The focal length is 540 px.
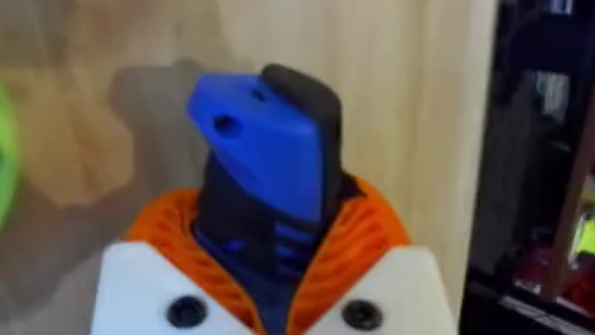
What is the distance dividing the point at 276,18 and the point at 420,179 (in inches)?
7.00

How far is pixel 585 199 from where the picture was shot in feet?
4.036

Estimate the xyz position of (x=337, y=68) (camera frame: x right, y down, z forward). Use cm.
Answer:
(2.0, -5.1, 28.3)

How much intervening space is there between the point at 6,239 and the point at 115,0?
88 mm

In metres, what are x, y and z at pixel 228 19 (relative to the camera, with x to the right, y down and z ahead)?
(-0.029, -0.061, 0.222)

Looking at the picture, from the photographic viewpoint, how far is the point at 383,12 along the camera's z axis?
1.000ft

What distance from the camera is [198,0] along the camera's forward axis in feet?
0.688

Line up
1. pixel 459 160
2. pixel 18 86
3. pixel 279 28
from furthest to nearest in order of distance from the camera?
1. pixel 459 160
2. pixel 279 28
3. pixel 18 86

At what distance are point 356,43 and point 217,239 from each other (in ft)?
0.560

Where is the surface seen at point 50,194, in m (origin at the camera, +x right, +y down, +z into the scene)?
(-0.083, 0.009, 0.178)

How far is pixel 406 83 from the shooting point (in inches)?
13.25

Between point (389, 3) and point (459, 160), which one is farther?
point (459, 160)

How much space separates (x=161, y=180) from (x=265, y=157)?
79 mm

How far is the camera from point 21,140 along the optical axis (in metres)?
0.167

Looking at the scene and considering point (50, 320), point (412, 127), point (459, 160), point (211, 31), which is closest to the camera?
point (50, 320)

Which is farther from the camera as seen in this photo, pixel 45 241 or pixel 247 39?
pixel 247 39

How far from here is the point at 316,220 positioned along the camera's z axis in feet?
0.493

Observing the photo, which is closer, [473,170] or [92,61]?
[92,61]

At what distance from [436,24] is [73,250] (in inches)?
10.35

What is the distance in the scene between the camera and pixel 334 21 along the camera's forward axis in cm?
27.4

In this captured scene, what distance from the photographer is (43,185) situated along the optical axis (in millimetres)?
175

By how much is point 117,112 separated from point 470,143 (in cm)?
30.9

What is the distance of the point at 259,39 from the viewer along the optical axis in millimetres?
237
